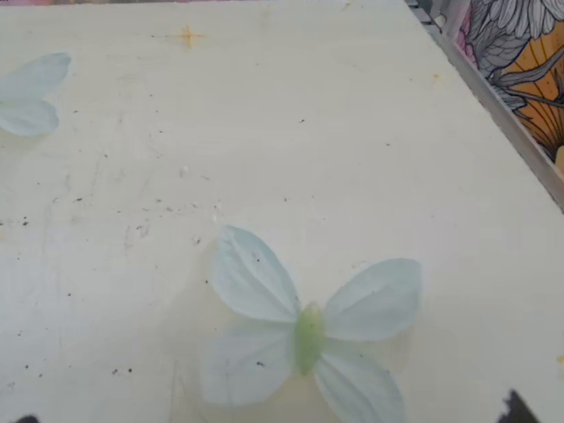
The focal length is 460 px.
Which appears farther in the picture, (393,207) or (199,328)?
(393,207)

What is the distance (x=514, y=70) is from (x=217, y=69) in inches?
10.17

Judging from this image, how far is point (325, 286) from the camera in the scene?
22.3 cm

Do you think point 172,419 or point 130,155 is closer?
point 172,419

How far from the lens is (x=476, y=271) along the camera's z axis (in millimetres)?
237

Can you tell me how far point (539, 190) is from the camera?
10.88 inches

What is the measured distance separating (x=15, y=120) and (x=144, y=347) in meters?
0.165

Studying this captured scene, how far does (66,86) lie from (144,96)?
0.052m

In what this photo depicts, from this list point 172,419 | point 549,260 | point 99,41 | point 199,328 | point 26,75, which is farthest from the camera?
point 99,41

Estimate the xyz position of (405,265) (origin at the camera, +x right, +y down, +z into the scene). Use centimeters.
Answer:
(6.2, 2.5, 23.5)

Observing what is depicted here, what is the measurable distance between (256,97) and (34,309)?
17.7cm

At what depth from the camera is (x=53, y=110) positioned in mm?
278

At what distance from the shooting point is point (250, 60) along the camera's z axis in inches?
12.98

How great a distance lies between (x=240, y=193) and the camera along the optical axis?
0.252 m

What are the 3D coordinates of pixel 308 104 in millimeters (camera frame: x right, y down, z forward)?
(17, -68, 305)

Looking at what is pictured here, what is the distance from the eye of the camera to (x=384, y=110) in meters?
0.308

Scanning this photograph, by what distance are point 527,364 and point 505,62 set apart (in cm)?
28.0

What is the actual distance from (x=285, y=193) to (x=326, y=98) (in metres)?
0.088

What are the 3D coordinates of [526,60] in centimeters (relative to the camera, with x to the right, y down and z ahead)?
(20.4, -11.9, 37.8)

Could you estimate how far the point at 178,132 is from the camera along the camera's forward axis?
0.909 ft

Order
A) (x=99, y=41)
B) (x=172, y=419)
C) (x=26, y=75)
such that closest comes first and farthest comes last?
(x=172, y=419)
(x=26, y=75)
(x=99, y=41)

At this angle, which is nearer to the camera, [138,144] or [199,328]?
[199,328]

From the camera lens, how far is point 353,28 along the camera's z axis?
0.369m
